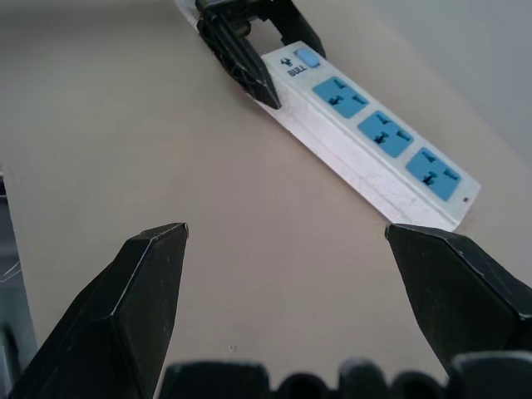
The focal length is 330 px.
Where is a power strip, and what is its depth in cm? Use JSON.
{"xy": [383, 158], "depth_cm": 23.8}
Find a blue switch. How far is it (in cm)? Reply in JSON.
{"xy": [305, 54], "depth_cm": 26.9}
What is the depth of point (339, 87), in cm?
26.5
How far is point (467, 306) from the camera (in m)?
0.067
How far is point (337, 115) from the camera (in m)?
0.245
